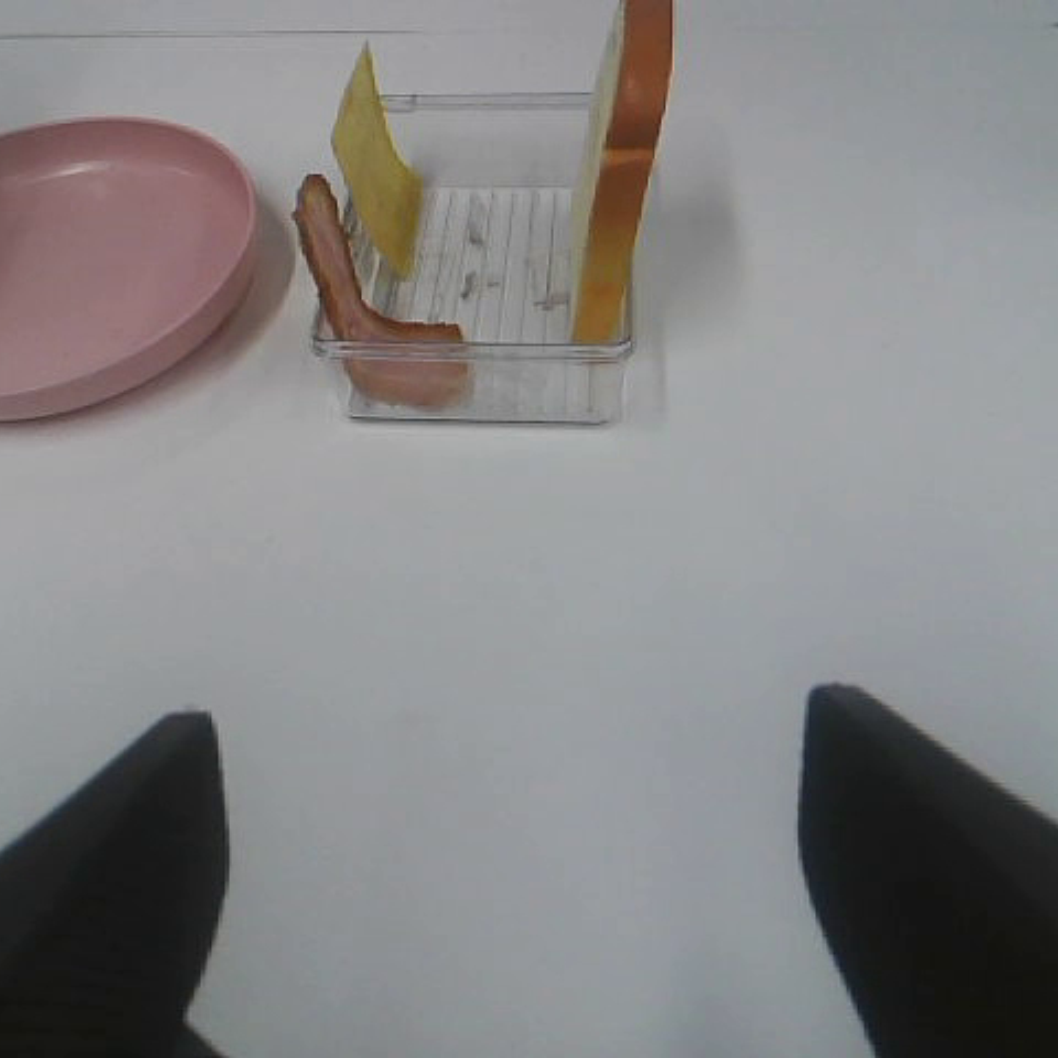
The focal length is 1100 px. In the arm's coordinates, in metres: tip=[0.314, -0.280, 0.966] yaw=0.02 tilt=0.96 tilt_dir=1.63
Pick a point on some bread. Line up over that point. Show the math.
Bread: at (633, 78)
Going straight down, the gripper lands: below the picture
Gap right in the picture ≈ 0.043 m
Gap up in the picture ≈ 0.322 m
Picture right, in the arm's axes = (cos(yaw), sin(yaw)) = (cos(0.02), sin(0.02)) = (1.000, 0.020)
Picture up, in the arm's axes = (-sin(yaw), cos(yaw)) = (-0.020, 1.000)
Move = gap right × picture right + gap up × picture up = 0.043 × (1.000, 0.020) + 0.322 × (-0.020, 1.000) = (0.037, 0.323) m
Goal = tip + move = (0.314, -0.280) + (0.037, 0.323) = (0.351, 0.043) m
Distance to move = √(0.037² + 0.323²) = 0.325 m
Already lined up (within 0.02 m)? 0.325 ≥ 0.02, so no
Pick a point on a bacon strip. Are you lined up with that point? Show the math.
Bacon strip: at (422, 384)
Going straight down, the gripper lands: below the picture
Gap right in the picture ≈ -0.042 m
Gap up in the picture ≈ 0.263 m
Picture right, in the arm's axes = (cos(yaw), sin(yaw)) = (cos(0.02), sin(0.02)) = (1.000, 0.020)
Picture up, in the arm's axes = (-sin(yaw), cos(yaw)) = (-0.020, 1.000)
Move = gap right × picture right + gap up × picture up = -0.042 × (1.000, 0.020) + 0.263 × (-0.020, 1.000) = (-0.047, 0.262) m
Goal = tip + move = (0.314, -0.280) + (-0.047, 0.262) = (0.267, -0.018) m
Distance to move = √((-0.047)² + 0.262²) = 0.266 m
Lined up (within 0.02 m)? 0.266 ≥ 0.02, so no
